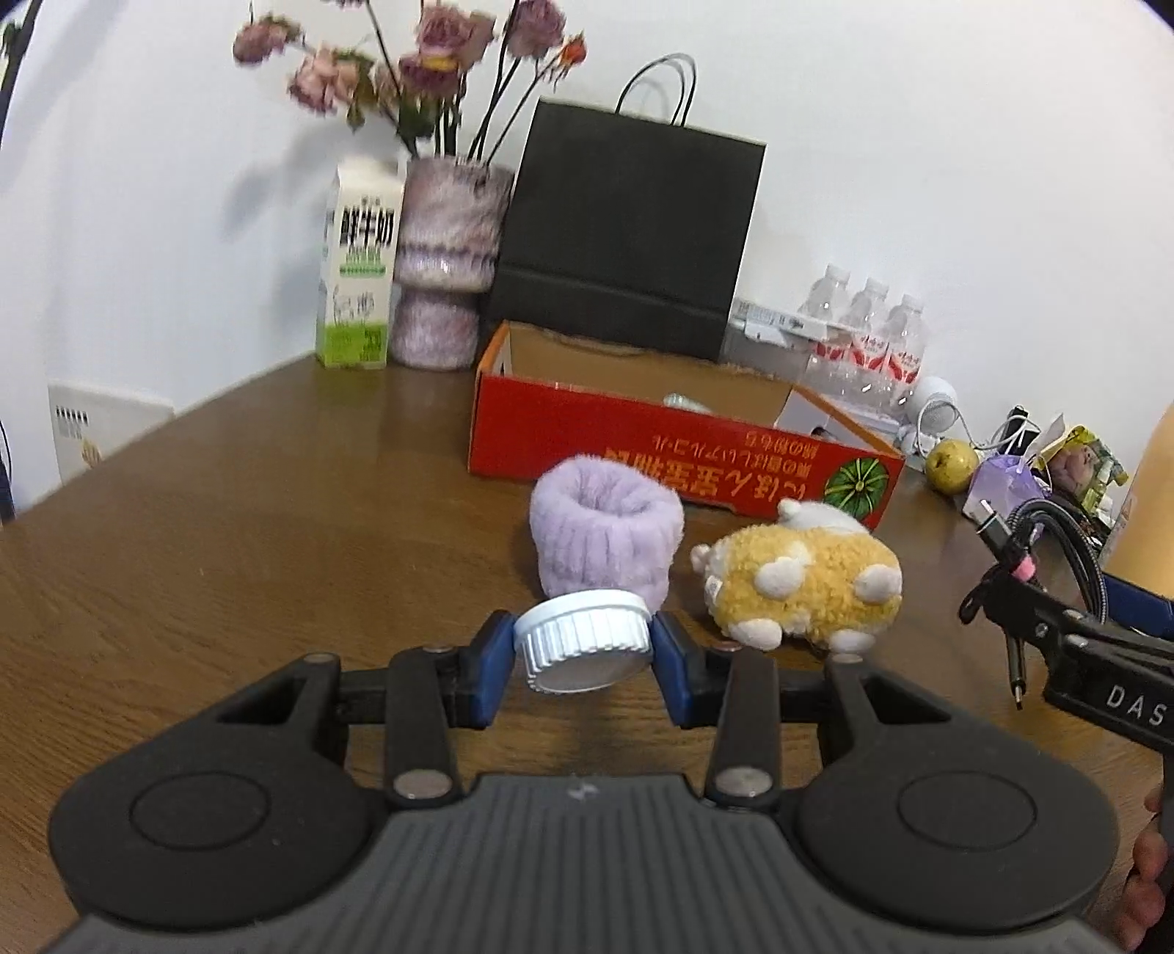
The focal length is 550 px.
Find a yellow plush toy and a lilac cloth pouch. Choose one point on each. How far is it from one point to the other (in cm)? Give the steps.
Yellow plush toy: pixel (817, 577), depth: about 23.3 cm
Lilac cloth pouch: pixel (605, 528), depth: about 22.1 cm
Gap in the image plane: about 10.1 cm
Depth gap = 23.3 - 22.1 = 1.2 cm
Total distance = sqrt(gap in the image plane^2 + depth gap^2) = sqrt(10.1^2 + 1.2^2) = 10.2 cm
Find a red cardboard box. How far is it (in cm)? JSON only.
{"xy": [552, 398], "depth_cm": 34.0}
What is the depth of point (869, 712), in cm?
7.3
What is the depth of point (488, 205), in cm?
52.7
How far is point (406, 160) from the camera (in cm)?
51.3
